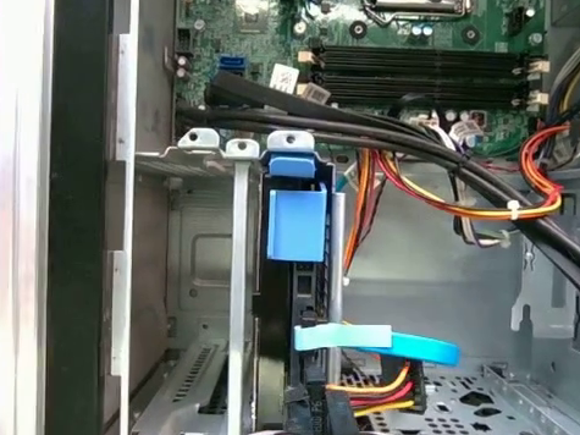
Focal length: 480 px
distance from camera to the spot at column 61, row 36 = 16.0 cm
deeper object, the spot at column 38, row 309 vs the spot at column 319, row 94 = the spot at column 38, row 309
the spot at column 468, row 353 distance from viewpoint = 33.7 cm
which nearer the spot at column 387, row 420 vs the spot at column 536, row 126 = the spot at column 387, row 420
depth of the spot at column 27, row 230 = 33.5 cm
